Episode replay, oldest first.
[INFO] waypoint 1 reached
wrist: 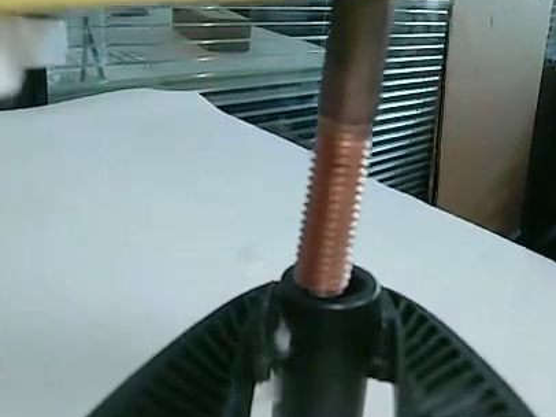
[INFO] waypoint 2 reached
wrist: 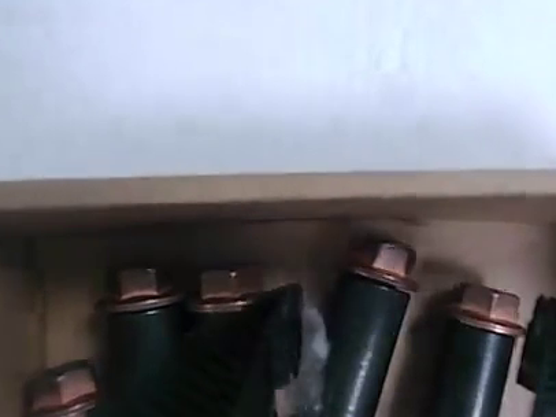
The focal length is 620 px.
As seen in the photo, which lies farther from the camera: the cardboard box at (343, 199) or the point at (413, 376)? the point at (413, 376)
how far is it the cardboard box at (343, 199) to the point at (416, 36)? 7.1 centimeters
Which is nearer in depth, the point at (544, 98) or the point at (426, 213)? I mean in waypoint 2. the point at (426, 213)
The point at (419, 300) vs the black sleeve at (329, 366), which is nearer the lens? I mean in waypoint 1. the black sleeve at (329, 366)
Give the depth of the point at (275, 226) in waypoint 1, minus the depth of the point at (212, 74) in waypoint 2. 32.6 centimeters
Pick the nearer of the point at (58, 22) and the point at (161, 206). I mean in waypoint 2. the point at (161, 206)
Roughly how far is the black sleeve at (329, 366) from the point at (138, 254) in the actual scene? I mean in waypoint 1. 32.6 centimeters
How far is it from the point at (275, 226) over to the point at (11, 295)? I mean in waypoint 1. 18.9 centimeters
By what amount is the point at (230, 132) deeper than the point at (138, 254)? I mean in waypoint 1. 24.4 centimeters
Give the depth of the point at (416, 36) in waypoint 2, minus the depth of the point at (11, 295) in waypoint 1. -22.0 centimeters
